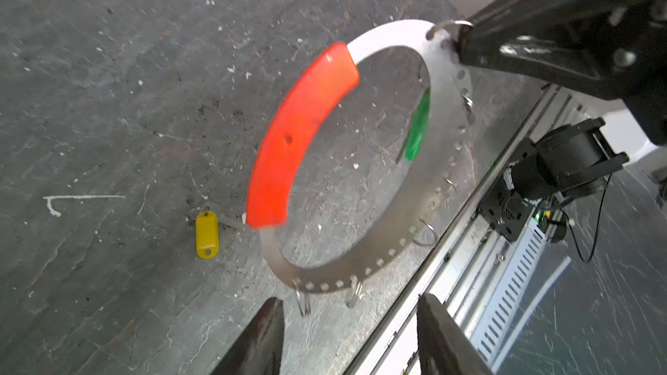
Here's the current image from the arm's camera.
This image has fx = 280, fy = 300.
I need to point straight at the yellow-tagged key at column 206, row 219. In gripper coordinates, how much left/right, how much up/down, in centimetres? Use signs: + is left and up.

(+16.1, -12.0)

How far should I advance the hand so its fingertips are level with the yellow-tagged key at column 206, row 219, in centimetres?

19.6

